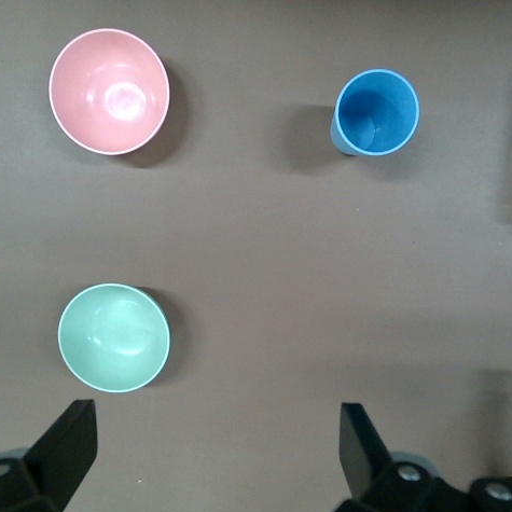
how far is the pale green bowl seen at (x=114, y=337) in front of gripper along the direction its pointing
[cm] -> 37.6 centimetres.
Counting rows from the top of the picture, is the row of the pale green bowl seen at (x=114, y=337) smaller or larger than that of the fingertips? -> Smaller.
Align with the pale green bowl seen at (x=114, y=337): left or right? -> Left.
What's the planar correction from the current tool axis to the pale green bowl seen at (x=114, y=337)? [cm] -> Left 16.2 centimetres and down 8.6 centimetres.
